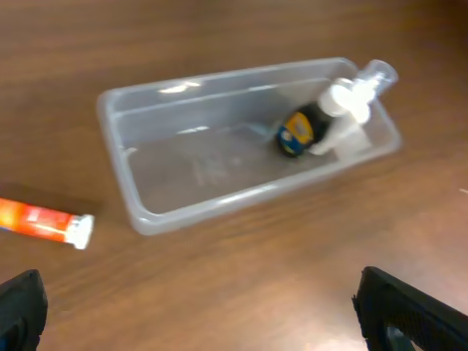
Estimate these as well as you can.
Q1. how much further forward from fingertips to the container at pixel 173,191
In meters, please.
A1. Something like 0.26 m.

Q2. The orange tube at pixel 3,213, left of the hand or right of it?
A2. Pretty sure it's left.

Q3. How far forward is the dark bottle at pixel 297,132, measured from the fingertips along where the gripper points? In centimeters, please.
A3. Roughly 31 cm.

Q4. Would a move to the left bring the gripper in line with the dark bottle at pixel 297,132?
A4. no

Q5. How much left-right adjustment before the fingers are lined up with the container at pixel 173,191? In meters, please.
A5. Approximately 0.04 m left.

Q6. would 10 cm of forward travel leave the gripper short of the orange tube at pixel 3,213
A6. yes

